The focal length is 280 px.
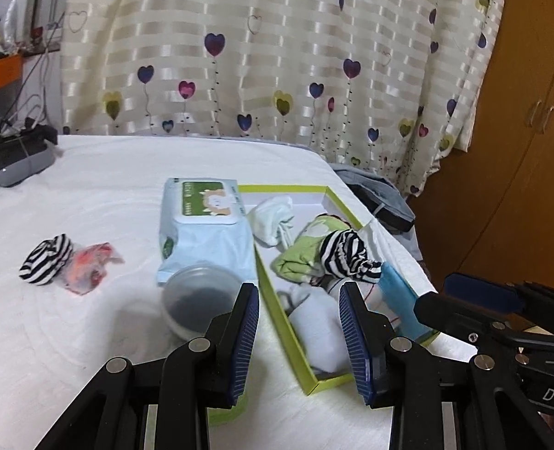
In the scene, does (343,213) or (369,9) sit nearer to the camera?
(343,213)

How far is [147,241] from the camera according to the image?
12.30 inches

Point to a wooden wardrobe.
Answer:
[551,113]

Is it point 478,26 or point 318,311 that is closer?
point 318,311

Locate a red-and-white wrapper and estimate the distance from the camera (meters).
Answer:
(91, 267), 0.231 meters

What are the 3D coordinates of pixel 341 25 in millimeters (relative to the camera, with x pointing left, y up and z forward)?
(-170, 559, 633)

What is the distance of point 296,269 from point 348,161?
2.597ft

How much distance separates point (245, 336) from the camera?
93mm

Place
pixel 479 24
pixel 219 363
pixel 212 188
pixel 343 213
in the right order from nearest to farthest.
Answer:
1. pixel 219 363
2. pixel 212 188
3. pixel 343 213
4. pixel 479 24

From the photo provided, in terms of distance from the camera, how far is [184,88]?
649 millimetres

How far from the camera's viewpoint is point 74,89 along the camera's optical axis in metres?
0.472

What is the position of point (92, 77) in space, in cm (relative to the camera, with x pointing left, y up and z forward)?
(44.4, 33.9, 49.5)

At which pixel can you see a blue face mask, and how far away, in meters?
(399,297), 0.246 meters

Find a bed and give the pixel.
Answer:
(68,366)

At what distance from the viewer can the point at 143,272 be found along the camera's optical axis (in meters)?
0.277

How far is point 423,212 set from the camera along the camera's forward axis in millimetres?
1072

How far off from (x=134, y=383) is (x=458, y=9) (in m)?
1.128

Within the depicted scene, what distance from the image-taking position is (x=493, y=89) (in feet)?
2.288

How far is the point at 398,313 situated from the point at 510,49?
102.6cm

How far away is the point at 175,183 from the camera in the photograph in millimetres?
321

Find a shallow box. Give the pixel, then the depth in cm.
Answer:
(282, 322), 23.9 cm

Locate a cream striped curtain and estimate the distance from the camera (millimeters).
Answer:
[298, 21], 607 millimeters

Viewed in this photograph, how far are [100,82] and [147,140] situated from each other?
243mm
